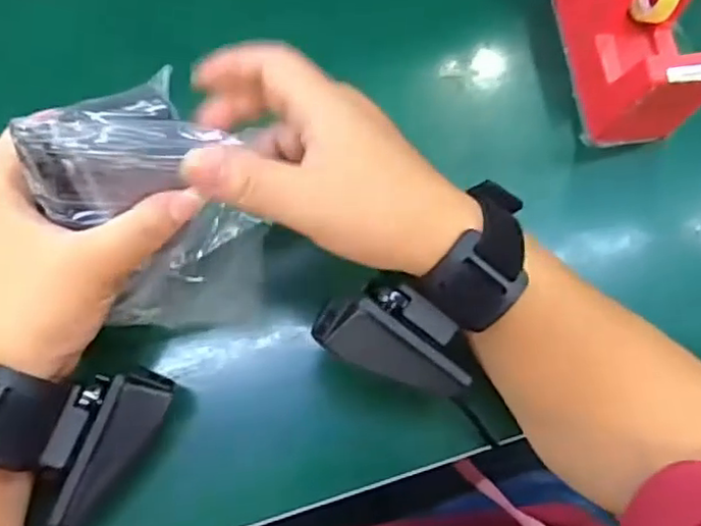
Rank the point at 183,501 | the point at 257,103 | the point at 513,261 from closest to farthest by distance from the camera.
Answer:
the point at 513,261, the point at 257,103, the point at 183,501

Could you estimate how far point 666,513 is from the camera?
275 millimetres

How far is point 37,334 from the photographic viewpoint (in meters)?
0.27

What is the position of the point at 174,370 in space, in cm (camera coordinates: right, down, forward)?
(-9.2, 5.5, 36.2)

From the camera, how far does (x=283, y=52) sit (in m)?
0.27

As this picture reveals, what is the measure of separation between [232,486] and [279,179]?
7.90 inches

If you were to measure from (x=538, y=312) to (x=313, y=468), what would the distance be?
157 mm

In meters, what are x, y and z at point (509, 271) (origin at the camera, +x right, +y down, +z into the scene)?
(0.063, 0.003, 0.261)

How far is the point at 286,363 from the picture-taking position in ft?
1.25

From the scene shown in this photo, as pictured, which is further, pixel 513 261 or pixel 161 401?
pixel 161 401

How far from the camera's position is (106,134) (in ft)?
0.90

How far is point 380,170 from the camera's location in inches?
10.06

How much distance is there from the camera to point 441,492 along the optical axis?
0.53m

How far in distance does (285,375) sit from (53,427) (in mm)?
124

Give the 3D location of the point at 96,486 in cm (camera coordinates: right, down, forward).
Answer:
(-11.1, 9.6, 30.9)

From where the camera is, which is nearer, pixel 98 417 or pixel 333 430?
pixel 98 417

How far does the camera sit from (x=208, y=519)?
364 millimetres

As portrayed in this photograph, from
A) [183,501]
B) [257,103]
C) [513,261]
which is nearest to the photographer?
[513,261]

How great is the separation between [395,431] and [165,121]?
0.689 feet

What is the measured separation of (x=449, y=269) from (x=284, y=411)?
16.0cm

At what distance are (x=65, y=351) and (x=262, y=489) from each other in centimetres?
14.2

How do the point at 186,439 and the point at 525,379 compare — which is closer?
the point at 525,379

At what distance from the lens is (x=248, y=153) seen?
0.772 feet
